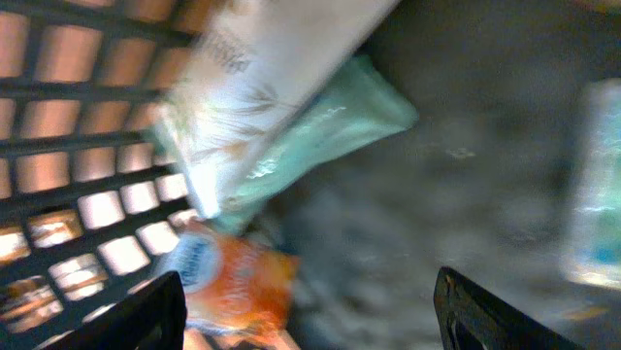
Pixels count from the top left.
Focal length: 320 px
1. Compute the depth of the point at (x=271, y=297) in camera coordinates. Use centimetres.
Roughly 18.2 centimetres.
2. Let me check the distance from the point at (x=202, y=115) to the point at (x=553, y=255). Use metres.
Roughly 0.175 metres.
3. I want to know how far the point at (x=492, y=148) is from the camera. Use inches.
Roughly 5.7 inches.
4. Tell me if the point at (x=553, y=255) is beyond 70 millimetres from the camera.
Yes.
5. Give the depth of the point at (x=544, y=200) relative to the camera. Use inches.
Roughly 5.5 inches.
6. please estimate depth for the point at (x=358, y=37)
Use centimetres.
Roughly 11.8 centimetres.
